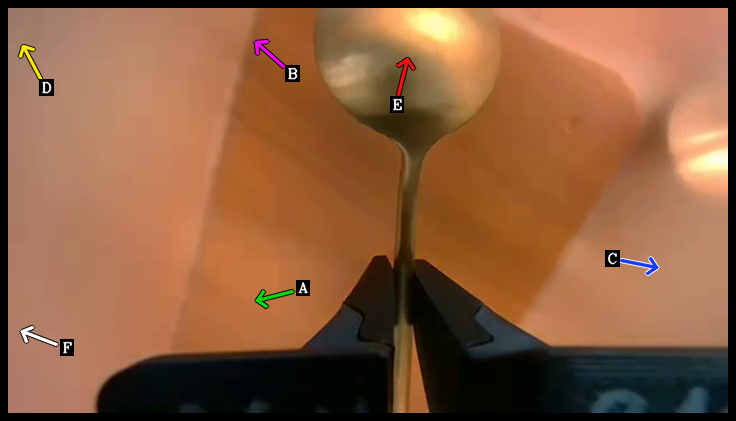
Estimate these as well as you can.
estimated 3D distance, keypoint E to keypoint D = 116 mm
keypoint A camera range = 123 mm
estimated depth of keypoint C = 108 mm
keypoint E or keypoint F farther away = keypoint F
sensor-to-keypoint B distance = 101 mm
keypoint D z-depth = 107 mm
